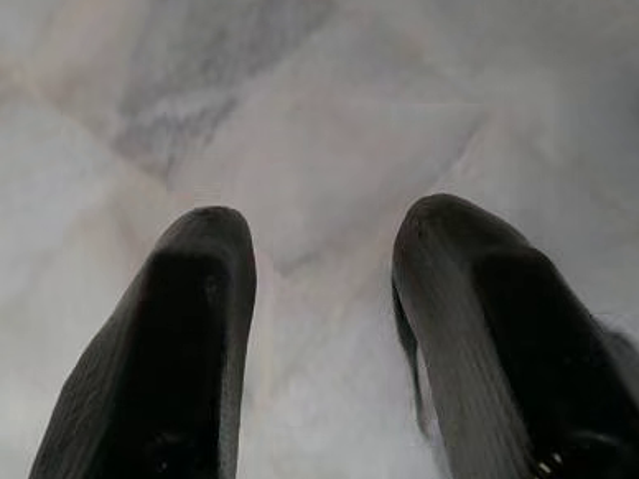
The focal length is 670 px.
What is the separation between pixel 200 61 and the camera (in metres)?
0.655

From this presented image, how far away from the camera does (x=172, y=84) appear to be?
26.00 inches

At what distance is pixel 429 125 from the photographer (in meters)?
0.637

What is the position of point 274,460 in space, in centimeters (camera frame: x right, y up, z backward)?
(-4.5, -21.6, -67.6)

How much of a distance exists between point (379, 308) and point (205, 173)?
0.711ft

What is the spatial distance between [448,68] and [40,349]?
505 millimetres

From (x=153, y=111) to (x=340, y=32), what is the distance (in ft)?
0.666

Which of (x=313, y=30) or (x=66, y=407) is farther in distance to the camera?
(x=313, y=30)

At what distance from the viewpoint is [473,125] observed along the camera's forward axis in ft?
2.074

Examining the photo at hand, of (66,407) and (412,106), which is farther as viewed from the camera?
(412,106)

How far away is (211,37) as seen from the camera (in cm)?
65.2

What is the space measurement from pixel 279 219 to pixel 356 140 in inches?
4.25

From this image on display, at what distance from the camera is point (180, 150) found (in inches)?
26.16

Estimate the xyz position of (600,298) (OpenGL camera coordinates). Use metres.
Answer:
(0.255, -0.053, -0.630)

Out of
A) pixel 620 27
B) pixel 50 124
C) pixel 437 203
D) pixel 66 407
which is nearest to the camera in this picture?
pixel 66 407

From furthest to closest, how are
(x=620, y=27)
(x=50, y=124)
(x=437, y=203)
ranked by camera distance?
(x=50, y=124) → (x=620, y=27) → (x=437, y=203)

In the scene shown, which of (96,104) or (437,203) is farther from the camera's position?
(96,104)

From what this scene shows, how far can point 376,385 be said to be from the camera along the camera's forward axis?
662mm

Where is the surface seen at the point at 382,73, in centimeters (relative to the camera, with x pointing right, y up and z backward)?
(6.1, 16.0, -63.7)

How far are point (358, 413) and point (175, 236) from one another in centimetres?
60.7

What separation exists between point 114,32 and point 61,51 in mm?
63

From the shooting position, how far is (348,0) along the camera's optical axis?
2.085ft

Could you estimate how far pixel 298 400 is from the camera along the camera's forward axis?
670 mm
